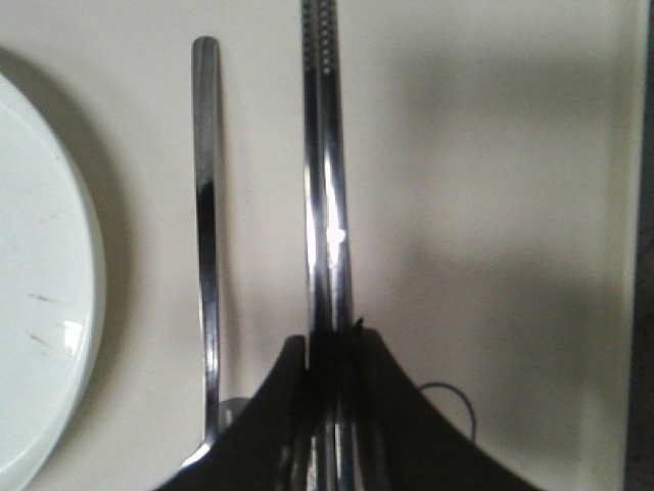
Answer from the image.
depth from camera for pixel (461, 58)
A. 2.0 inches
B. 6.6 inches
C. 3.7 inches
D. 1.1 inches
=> B
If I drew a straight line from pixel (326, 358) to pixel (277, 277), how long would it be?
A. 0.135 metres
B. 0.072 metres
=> B
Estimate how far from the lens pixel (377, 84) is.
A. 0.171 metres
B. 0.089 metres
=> A
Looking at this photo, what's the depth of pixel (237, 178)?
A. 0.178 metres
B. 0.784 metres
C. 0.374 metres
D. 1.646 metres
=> A
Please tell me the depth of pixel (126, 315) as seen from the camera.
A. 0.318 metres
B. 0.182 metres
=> B
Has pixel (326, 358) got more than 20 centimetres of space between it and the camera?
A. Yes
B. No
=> B
